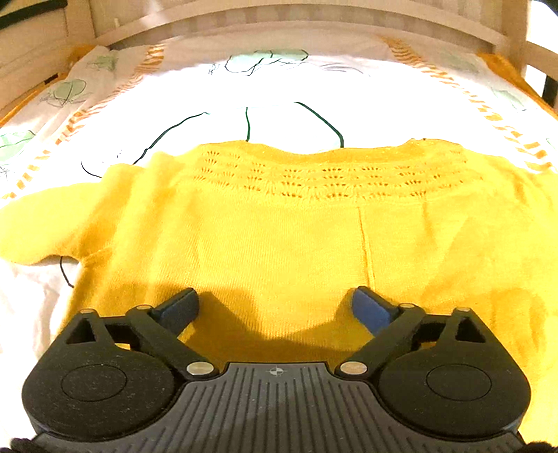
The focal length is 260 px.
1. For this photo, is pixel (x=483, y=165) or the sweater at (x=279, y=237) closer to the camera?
the sweater at (x=279, y=237)
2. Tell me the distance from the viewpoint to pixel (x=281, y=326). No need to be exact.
5 inches
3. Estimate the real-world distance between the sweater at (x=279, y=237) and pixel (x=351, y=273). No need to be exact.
2 inches
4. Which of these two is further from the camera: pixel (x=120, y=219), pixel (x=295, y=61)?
pixel (x=295, y=61)
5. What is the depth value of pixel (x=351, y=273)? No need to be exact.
5 inches
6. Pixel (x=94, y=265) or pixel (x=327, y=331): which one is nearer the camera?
pixel (x=327, y=331)
